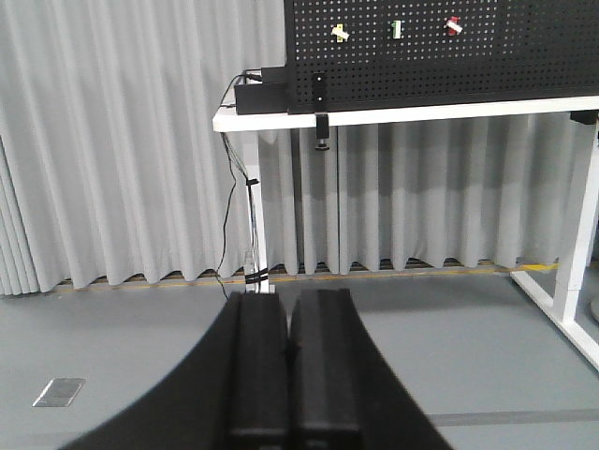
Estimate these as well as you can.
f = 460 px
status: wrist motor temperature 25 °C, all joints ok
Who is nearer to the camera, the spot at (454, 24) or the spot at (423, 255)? the spot at (454, 24)
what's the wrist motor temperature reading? 25 °C
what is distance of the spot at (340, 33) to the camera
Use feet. 3.4 ft
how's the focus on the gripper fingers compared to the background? fingers blurry, background sharper
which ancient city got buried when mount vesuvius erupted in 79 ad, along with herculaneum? pompeii
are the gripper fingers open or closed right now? the gripper looks closed, with its two fingers together.
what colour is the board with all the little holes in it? black
